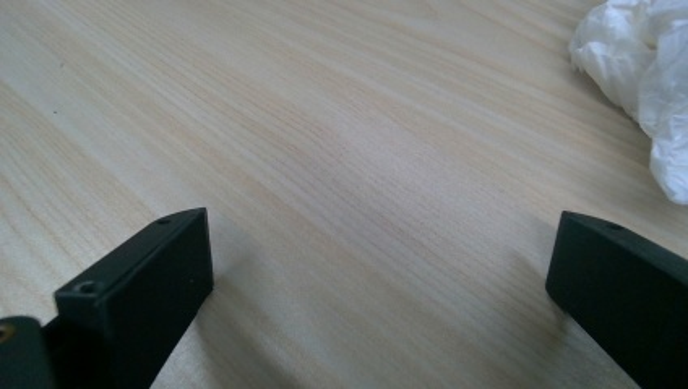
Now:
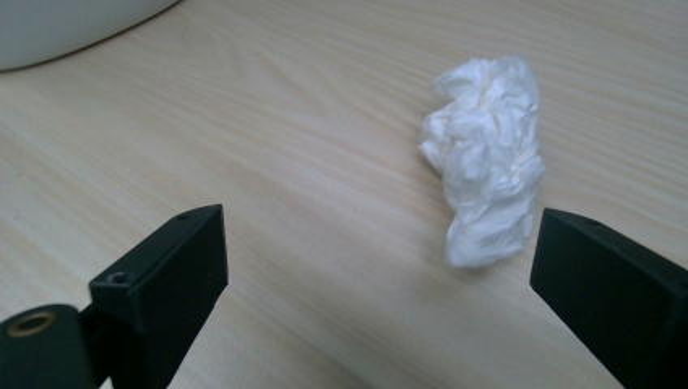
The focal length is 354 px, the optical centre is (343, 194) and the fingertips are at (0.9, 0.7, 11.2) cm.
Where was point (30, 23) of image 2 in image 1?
out of view
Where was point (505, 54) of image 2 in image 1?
out of view
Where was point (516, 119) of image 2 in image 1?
out of view
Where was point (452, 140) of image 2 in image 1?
[658, 24]
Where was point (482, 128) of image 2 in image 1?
out of view
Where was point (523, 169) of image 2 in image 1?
out of view
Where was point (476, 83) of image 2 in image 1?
out of view
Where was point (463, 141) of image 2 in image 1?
[683, 20]
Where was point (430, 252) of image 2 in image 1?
[596, 191]
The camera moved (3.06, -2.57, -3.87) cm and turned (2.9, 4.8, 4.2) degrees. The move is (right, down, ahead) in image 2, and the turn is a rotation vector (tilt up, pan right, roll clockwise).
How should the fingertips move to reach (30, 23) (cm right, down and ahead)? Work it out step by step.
In image 1: out of view, so can't triangulate
Depth: about 18.3 cm
Right of the camera = (x - centre x) * depth / focal length = (30 - 343) * 18.3 / 354 = -16.2 cm
Down from the camera = (y - centre y) * depth / focal length = (23 - 194) * 18.3 / 354 = -8.8 cm
From the fingertips = (right, down, depth) - fingertips = (-16.2, -8.8, 18.3) - (0.9, 0.7, 11.2) = (-17.1, -9.5, 7.1) cm
Between the fingers? no
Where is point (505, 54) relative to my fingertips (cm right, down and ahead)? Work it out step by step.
In image 1: out of view, so can't triangulate
Depth: about 22.4 cm
Right of the camera = (x - centre x) * depth / focal length = (505 - 343) * 22.4 / 354 = 10.3 cm
Down from the camera = (y - centre y) * depth / focal length = (54 - 194) * 22.4 / 354 = -8.9 cm
From the fingertips = (right, down, depth) - fingertips = (10.3, -8.9, 22.4) - (0.9, 0.7, 11.2) = (9.4, -9.6, 11.2) cm
Between the fingers? no
